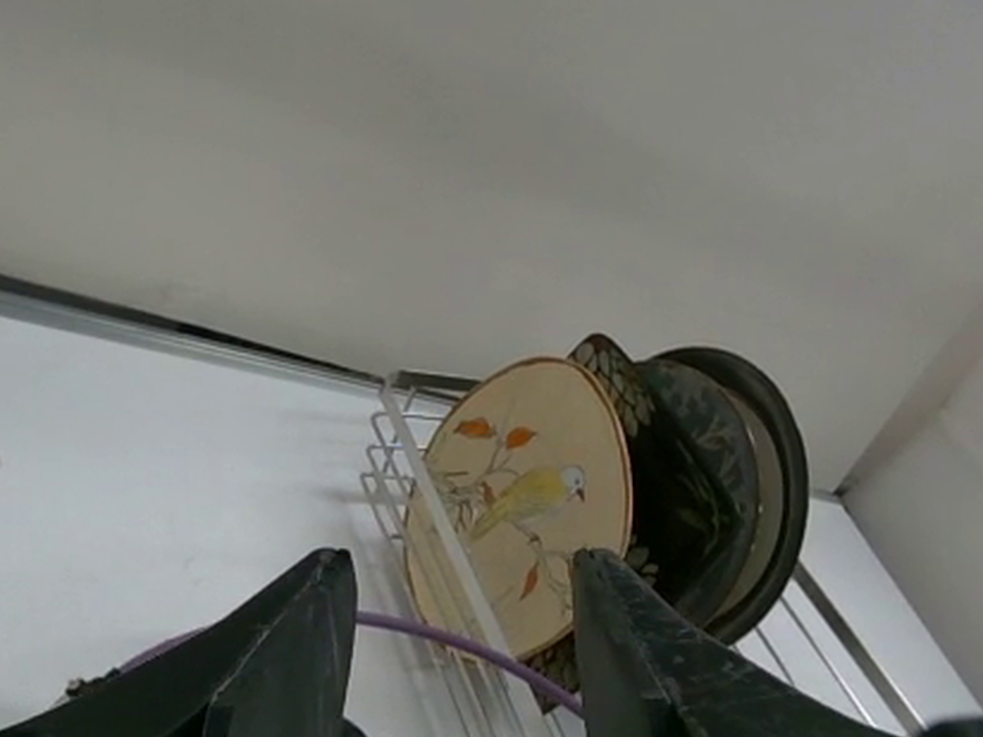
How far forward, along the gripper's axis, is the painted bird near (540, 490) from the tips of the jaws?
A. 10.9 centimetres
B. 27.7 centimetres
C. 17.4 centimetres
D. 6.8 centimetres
B.
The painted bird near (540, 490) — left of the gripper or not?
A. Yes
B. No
B.
